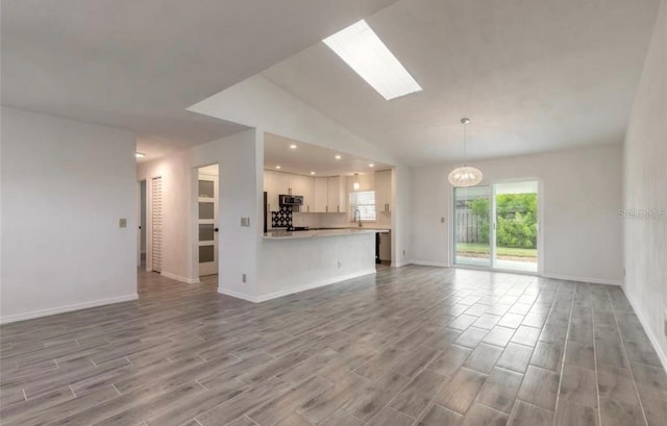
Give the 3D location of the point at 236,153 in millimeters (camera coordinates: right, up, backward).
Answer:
(-1491, 909, -4688)

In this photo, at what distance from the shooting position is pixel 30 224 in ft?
12.1

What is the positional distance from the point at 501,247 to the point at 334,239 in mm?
3895

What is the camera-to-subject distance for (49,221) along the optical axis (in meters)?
3.82

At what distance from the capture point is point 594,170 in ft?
18.7

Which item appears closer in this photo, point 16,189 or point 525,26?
point 525,26

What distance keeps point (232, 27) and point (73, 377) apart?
2860mm

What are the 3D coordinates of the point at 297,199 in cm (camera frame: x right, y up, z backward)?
(-95, 36, -806)

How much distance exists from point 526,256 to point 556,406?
5.29m

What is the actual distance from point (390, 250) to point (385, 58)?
17.8 ft

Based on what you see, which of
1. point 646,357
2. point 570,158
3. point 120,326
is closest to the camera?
point 646,357

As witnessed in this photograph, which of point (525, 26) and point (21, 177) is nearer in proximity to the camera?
point (525, 26)

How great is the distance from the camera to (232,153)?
475 cm

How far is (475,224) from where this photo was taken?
7.20 m

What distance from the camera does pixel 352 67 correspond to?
3.96m

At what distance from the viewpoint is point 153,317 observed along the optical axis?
3.75m

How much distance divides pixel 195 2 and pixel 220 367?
103 inches

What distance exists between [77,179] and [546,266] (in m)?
8.10

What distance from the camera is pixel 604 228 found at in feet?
18.4

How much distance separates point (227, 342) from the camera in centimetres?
300

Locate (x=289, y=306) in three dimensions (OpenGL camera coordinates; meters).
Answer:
(-0.61, -1.28, -4.19)

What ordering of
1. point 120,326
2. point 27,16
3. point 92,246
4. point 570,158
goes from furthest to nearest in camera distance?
point 570,158
point 92,246
point 120,326
point 27,16

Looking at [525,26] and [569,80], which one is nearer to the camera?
[525,26]
